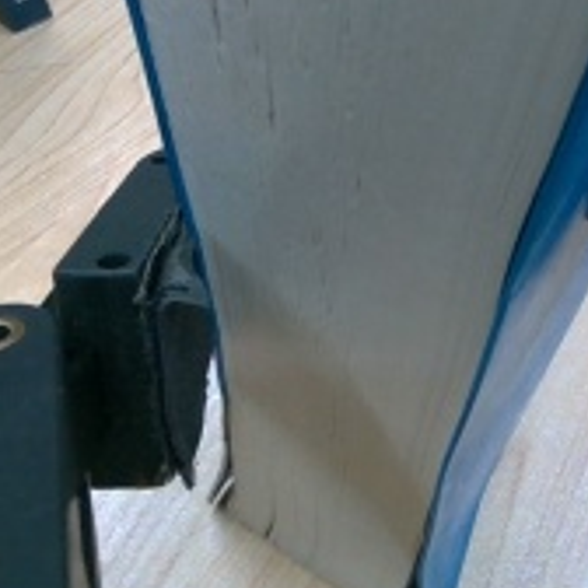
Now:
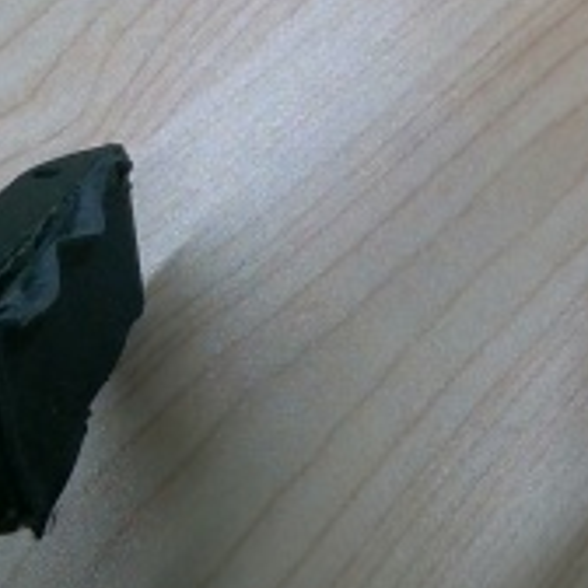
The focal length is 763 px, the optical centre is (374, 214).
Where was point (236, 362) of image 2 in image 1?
out of view
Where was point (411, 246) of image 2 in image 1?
out of view
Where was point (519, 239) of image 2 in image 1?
out of view
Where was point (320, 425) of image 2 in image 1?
out of view
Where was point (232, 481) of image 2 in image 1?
out of view
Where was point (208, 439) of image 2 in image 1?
out of view
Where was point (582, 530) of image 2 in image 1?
out of view
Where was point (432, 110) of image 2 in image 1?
out of view
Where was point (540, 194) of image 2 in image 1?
out of view
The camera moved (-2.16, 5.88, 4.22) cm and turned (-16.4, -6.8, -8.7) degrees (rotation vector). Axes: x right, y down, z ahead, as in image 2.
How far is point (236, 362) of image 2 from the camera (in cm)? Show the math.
Same point in image 1: out of view, so can't triangulate
Depth ≈ 9.8 cm
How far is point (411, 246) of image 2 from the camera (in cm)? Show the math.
Same point in image 1: out of view, so can't triangulate
Depth ≈ 10.5 cm
